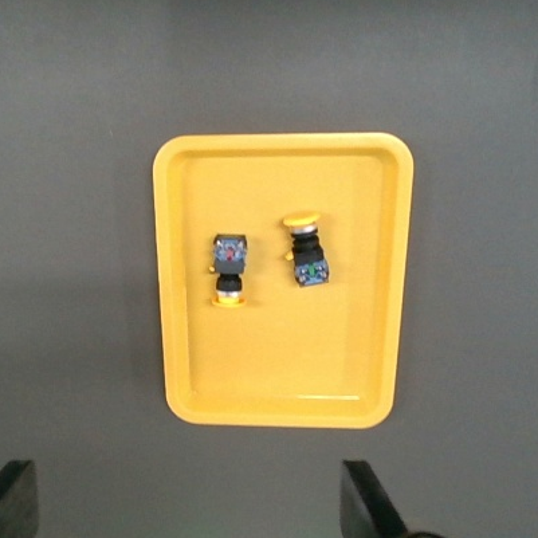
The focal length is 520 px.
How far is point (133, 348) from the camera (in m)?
0.642
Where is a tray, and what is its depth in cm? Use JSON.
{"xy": [303, 357], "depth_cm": 62.0}
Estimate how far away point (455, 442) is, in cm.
63.4
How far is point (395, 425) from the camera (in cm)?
63.6
